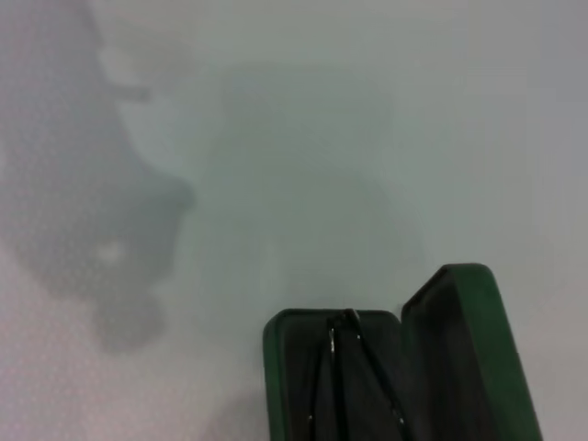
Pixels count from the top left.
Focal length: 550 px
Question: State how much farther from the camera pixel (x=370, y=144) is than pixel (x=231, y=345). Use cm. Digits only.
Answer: 7.9

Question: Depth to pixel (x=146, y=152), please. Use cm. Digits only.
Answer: 24.9

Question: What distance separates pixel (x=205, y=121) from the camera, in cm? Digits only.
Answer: 26.8

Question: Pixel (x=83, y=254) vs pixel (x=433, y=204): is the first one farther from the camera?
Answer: no

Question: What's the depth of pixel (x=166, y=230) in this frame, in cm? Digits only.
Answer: 23.6

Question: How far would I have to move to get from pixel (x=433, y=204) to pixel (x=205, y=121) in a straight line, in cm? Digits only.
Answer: 13.1

